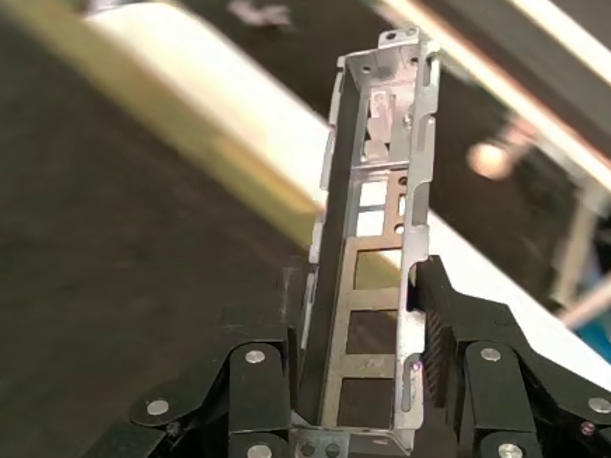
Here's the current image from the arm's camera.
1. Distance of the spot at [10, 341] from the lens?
Depth: 29 cm.
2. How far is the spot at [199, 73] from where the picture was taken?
About 55 cm from the camera.
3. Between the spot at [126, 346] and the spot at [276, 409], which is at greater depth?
That would be the spot at [126, 346].
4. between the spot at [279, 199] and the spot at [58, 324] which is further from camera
The spot at [279, 199] is farther.
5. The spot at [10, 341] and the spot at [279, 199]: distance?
I'd say 21 cm.
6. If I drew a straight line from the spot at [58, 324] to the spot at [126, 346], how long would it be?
That's roughly 4 cm.
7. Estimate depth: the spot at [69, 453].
Depth: 28 cm.
